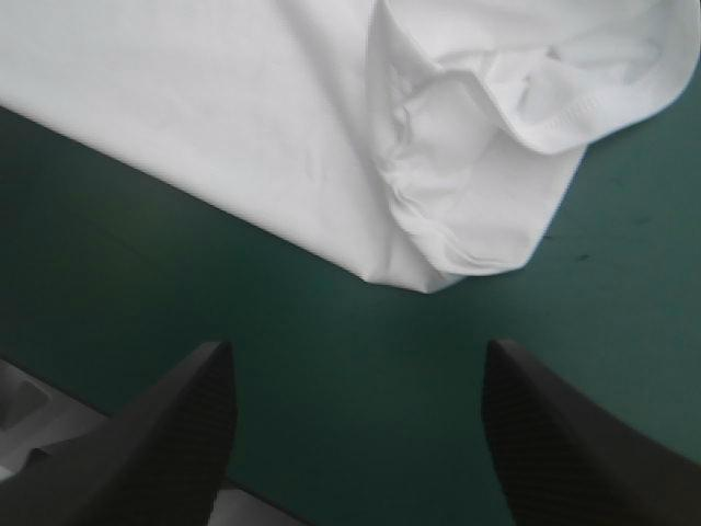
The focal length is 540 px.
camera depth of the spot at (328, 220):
29 cm
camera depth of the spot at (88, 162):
32 cm
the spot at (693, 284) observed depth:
26 cm
